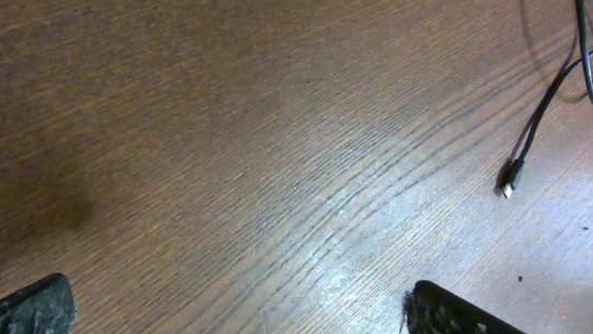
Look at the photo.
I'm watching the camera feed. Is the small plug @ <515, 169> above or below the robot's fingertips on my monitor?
above
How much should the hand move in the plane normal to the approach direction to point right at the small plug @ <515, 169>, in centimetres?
18.3 centimeters right / 3.1 centimeters down
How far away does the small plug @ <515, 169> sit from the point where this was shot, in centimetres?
23.7 centimeters
